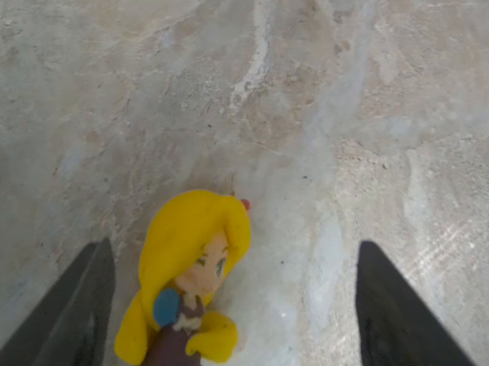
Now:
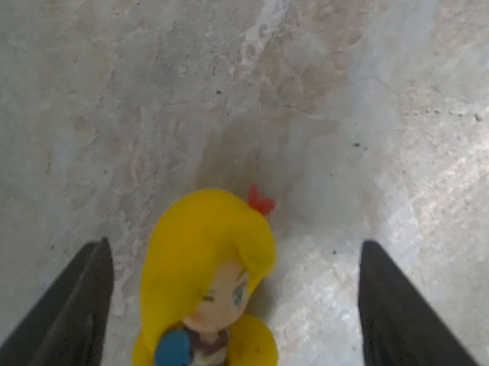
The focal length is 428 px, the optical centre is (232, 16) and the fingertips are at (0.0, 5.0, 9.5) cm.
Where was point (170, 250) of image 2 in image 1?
[179, 216]
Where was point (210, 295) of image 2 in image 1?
[203, 258]
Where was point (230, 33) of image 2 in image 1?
[223, 83]
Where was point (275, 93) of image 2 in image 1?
[251, 131]
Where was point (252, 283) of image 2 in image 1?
[228, 265]
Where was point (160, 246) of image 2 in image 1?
[169, 215]
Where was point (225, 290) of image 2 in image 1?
[213, 257]
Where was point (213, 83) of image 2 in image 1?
[206, 118]
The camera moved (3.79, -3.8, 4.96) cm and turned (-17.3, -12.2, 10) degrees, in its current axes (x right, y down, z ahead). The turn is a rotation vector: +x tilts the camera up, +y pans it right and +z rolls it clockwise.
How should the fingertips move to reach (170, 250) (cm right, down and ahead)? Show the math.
In image 1: (179, 216)
Lens distortion: small
With the camera's turn undone = (179, 216) rotated by (17.3, 12.2, -10) degrees = (293, 73)
Shift in y = 73 - 250 = -177 px
Pixels from centre = 73 - 16 = 57 px
Depth = (focal length · move down - pixels from centre · move ahead) / shift = (428 · (-3.8) - 57 · 4.96) / (-177) = (-1626.4 - 282.72) / (-177) = -1909.12 / (-177) = 10.8 cm
Right of the camera ≈ -1.6 cm
Down from the camera ≈ 5.5 cm
From the fingertips = (right, down, depth) - fingertips = (-1.6, 5.5, 10.8) - (0.0, 5.0, 9.5) = (-1.6, 0.5, 1.3) cm
If I closed now, would that point be between the fingertips? maybe
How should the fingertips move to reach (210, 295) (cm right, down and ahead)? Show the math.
In image 1: (203, 258)
Lens distortion: small
With the camera's turn undone = (203, 258) rotated by (17.3, 12.2, -10) degrees = (321, 105)
Shift in y = 105 - 295 = -190 px
Pixels from centre = 105 - 16 = 89 px
Depth = (focal length · move down - pixels from centre · move ahead) / shift = (428 · (-3.8) - 89 · 4.96) / (-190) = (-1626.4 - 441.44) / (-190) = -2067.84 / (-190) = 10.9 cm
Right of the camera ≈ -0.6 cm
Down from the camera ≈ 6.7 cm
From the fingertips = (right, down, depth) - fingertips = (-0.6, 6.7, 10.9) - (0.0, 5.0, 9.5) = (-0.6, 1.7, 1.4) cm
If I closed now, would that point be between the fingertips? no
